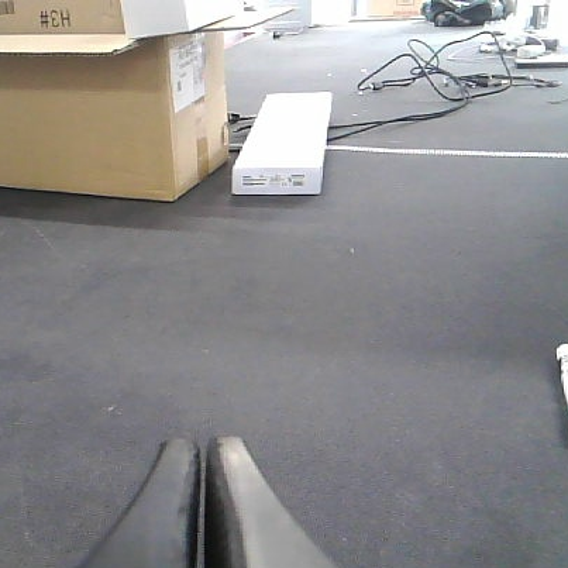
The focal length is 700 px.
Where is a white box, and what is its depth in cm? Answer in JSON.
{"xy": [281, 155], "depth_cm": 112.6}
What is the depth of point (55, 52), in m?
0.925
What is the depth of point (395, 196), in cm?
106.4
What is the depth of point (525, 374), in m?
0.625
